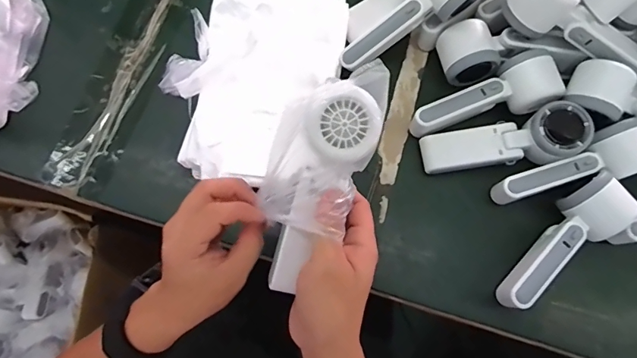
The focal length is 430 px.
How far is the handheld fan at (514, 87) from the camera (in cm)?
46.6
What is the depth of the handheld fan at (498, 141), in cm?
45.4
